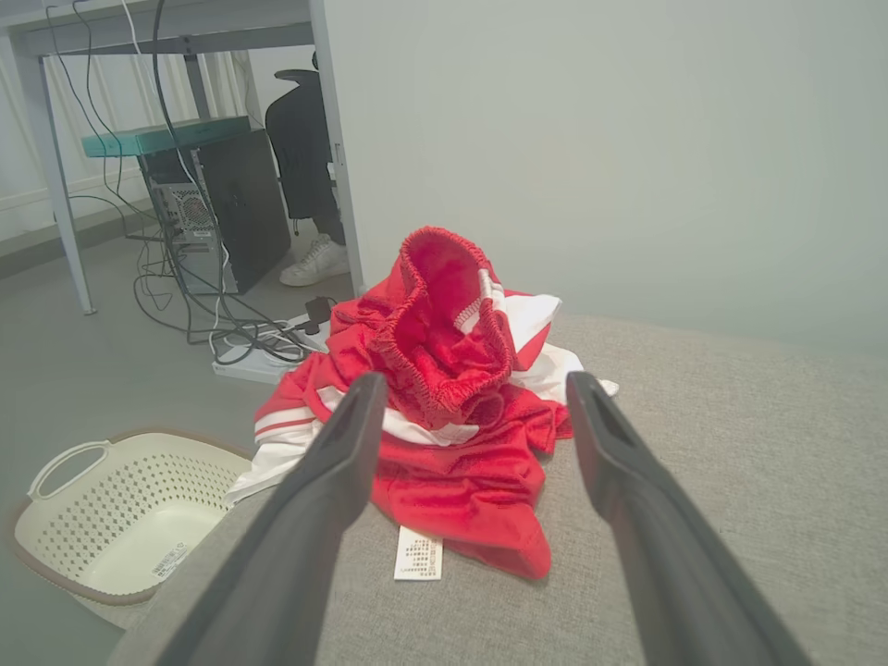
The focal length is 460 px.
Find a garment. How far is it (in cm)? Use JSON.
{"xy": [439, 329], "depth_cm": 30.8}
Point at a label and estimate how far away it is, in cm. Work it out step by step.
Location: (419, 548)
Endpoints: (417, 580), (420, 534)
Size in pixels = √((420 − 417)² + (580 − 534)²) = 46 px
True size ≈ 2.3 cm
Distance = focal length × true size ÷ size in pixels = 460 × 2.3 ÷ 46 = 23.0 cm
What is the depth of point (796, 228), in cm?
62.8
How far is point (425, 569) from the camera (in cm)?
24.0
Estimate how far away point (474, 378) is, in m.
0.251
